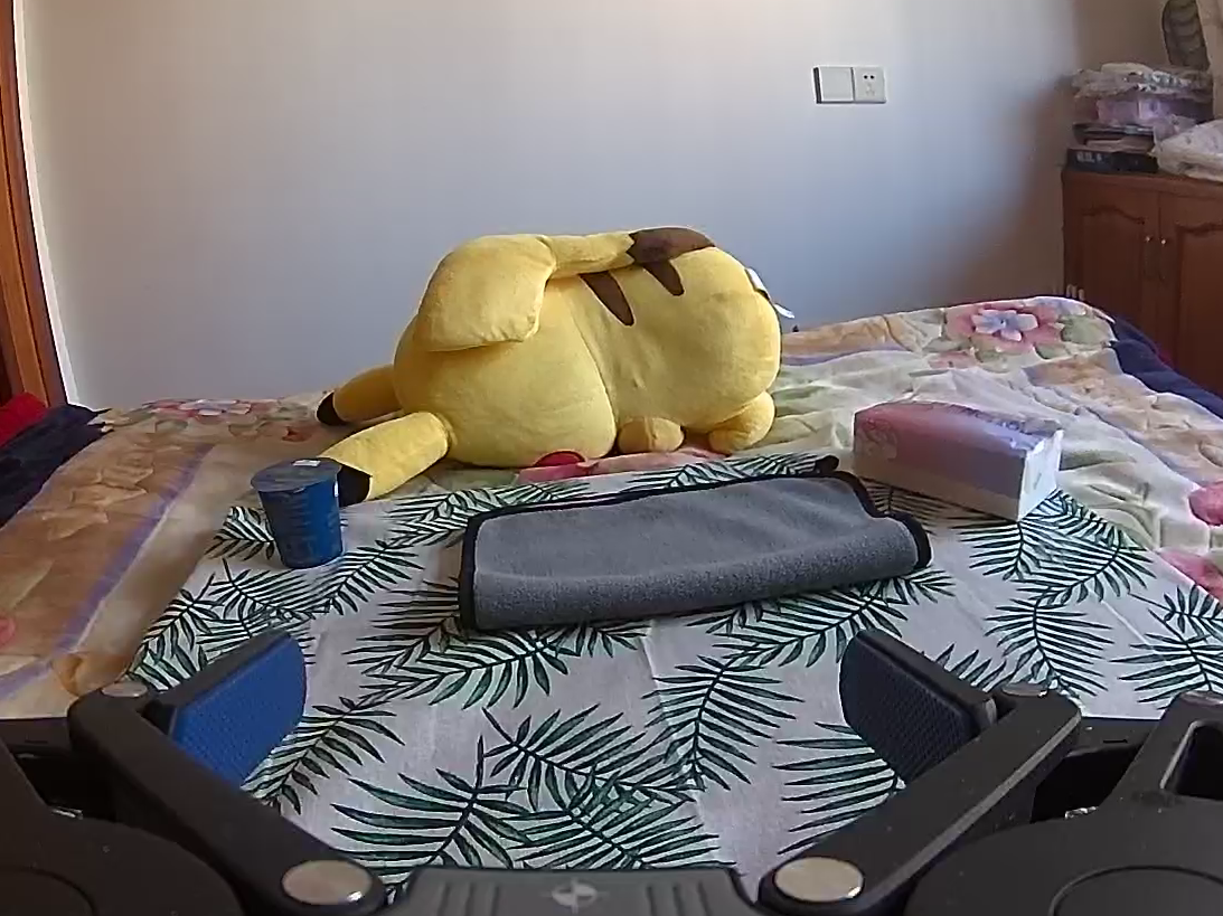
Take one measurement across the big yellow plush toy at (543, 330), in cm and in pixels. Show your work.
True span ≈ 20.7 cm
Edges: (532, 236), (559, 451)
Span in the image = sqrt((559 - 532)^2 + (451 - 236)^2) = 217 px
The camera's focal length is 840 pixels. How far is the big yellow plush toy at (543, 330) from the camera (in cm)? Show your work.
Distance = focal length * true span / span in the image = 840 * 20.7 / 217 = 80.1 cm
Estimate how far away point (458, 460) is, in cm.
76.4
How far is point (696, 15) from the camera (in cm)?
158.3
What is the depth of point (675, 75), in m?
1.62
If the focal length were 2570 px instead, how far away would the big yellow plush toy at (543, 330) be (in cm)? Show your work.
Distance = focal length * true span / span in the image = 2570 * 20.7 / 217 = 245.2 cm
